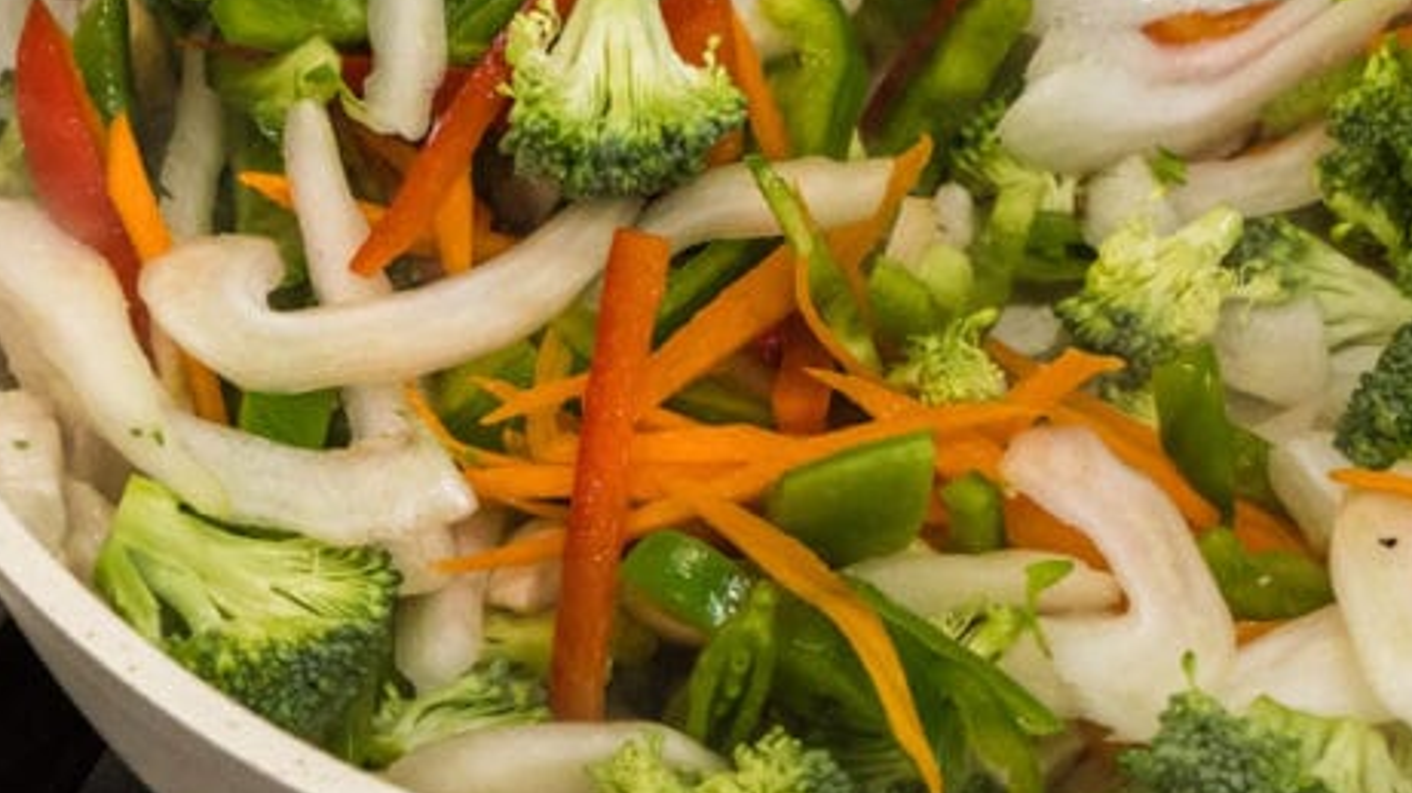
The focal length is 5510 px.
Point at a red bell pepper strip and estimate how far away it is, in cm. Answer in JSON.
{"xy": [604, 469], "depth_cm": 64.9}
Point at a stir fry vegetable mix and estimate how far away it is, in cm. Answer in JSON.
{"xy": [1006, 139], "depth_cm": 69.2}
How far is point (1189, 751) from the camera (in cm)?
61.9
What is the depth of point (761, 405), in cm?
67.8
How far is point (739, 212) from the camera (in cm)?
67.6
